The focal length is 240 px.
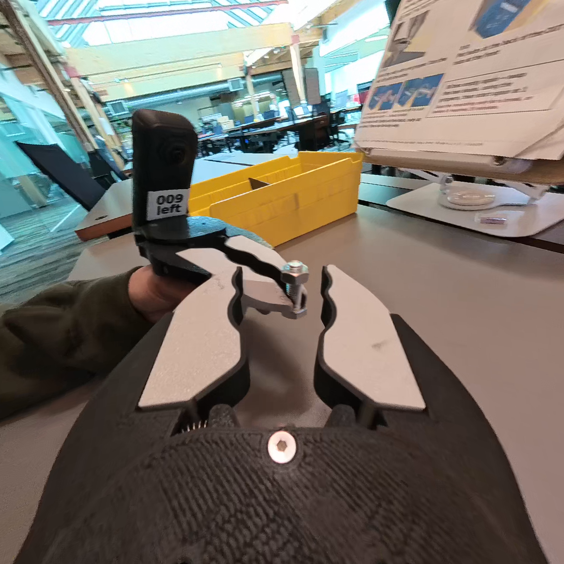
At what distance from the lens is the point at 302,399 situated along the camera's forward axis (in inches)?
7.29

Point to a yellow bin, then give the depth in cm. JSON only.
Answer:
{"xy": [290, 195], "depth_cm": 36.8}

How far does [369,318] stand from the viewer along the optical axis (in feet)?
0.294

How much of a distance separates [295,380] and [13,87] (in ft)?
26.328

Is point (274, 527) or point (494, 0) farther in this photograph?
point (494, 0)

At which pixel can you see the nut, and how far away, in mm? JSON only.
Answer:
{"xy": [294, 273], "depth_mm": 140}

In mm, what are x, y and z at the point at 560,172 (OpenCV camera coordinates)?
(248, -97, 211)

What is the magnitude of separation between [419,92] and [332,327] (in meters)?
0.393

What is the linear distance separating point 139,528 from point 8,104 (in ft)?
25.223

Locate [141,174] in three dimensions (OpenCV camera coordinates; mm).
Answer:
(-107, -82, 180)

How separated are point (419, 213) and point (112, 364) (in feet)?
1.561

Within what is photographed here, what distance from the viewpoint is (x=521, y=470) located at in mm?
129

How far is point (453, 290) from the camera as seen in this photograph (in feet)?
0.808

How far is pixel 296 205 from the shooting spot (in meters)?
0.383

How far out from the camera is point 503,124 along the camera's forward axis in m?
0.234

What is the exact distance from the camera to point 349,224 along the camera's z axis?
42.6cm

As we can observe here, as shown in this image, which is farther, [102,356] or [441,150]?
[441,150]

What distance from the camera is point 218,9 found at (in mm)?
4946

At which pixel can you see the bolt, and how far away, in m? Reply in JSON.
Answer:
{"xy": [295, 294], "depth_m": 0.151}

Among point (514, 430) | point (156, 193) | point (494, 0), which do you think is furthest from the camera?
point (494, 0)
